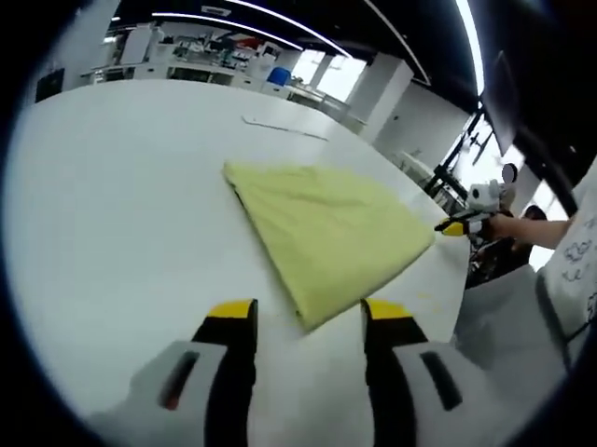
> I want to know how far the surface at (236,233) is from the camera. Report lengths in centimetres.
17.9 centimetres.
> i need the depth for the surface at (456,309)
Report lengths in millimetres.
234 millimetres.
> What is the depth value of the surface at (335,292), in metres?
0.173 metres.
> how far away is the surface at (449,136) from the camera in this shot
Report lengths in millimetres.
3541 millimetres.
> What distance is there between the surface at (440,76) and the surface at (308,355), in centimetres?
518.2 centimetres.
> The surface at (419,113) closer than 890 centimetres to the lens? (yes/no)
Yes.
